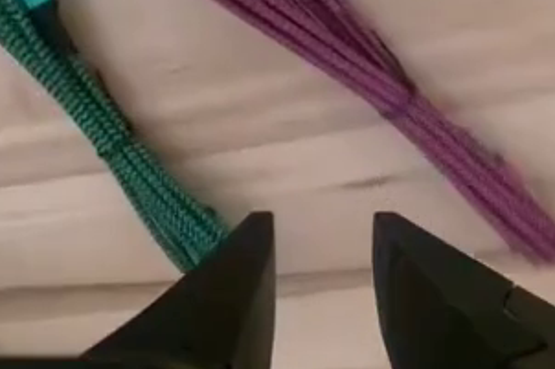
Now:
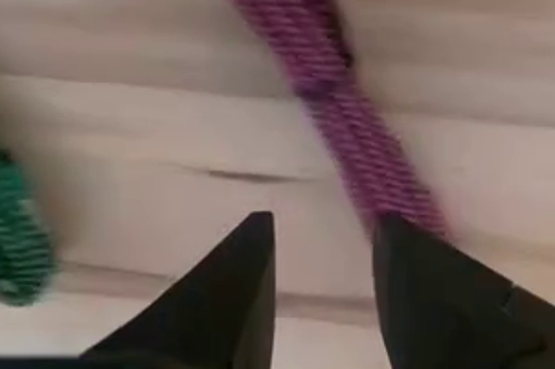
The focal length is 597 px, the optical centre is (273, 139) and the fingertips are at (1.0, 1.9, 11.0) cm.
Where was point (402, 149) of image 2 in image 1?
[474, 135]
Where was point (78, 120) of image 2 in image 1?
[251, 174]
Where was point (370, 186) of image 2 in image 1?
[454, 168]
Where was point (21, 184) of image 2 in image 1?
[223, 226]
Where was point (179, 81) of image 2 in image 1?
[308, 131]
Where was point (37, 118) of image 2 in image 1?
[227, 180]
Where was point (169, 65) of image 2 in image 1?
[300, 122]
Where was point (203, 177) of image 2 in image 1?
[339, 191]
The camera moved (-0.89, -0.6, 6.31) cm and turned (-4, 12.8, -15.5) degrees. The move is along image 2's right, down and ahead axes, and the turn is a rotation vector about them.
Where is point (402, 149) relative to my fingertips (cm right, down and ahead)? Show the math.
In image 1: (474, 135)
Lens distortion: small
Corrected for the turn = (474, 135) rotated by (4, -12.8, 15.5) degrees = (335, 129)
Parallax in x = 335 − 402 = -67 px
Pixels from centre = 335 − 273 = 62 px
Depth = (focal length × move right − pixels from centre × move ahead) / parallax = (597 × (-0.89) − 62 × 6.31) / (-67) = (-531.33 − 391.22) / (-67) = -922.55 / (-67) = 13.8 cm
Right of the camera = (x − centre x) × depth / focal length = (402 − 273) × 13.8 / 597 = 3.0 cm
Down from the camera = (y − centre y) × depth / focal length = (149 − 139) × 13.8 / 597 = 0.2 cm
Offset = (right, down, depth) − fingertips = (3.0, 0.2, 13.8) − (1.0, 1.9, 11.0) = (2.0, -1.7, 2.8) cm
Would closing now pinch that exact spot? no
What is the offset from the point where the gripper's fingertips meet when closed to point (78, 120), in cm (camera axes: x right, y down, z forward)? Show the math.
In image 1: (251, 174)
Lens distortion: small
Corrected for the turn = (251, 174) rotated by (4, -12.8, 15.5) degrees = (112, 107)
Parallax in x = 112 − 78 = 34 px
Pixels from centre = 112 − 273 = -161 px
Depth = (focal length × move right − pixels from centre × move ahead) / parallax = (597 × (-0.89) − (-161) × 6.31) / 34 = (-531.33 − (-1015.91)) / 34 = 484.58 / 34 = 14.3 cm
Right of the camera = (x − centre x) × depth / focal length = (78 − 273) × 14.3 / 597 = -4.7 cm
Down from the camera = (y − centre y) × depth / focal length = (120 − 139) × 14.3 / 597 = -0.5 cm
Offset = (right, down, depth) − fingertips = (-4.7, -0.5, 14.3) − (1.0, 1.9, 11.0) = (-5.7, -2.4, 3.3) cm
Would closing now pinch that exact spot? no
